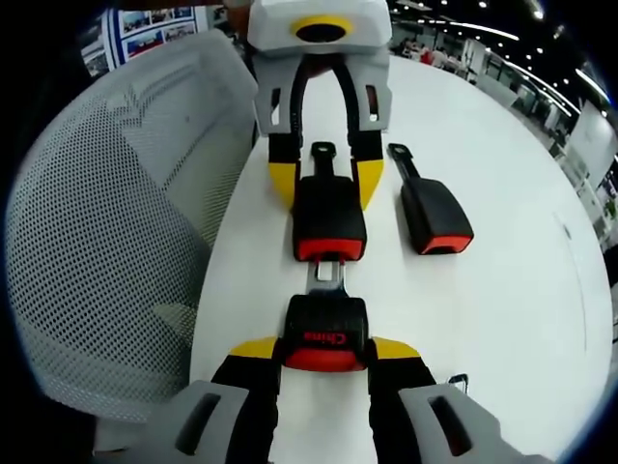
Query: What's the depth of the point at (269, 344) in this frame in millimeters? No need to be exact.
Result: 93
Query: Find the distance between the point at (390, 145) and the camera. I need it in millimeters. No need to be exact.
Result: 230
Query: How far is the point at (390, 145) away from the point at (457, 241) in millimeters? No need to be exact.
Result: 154
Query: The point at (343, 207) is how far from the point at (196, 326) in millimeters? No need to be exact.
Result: 146
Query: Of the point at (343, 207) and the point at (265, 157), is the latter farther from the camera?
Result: yes
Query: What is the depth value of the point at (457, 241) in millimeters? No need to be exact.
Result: 136
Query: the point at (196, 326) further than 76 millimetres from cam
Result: yes
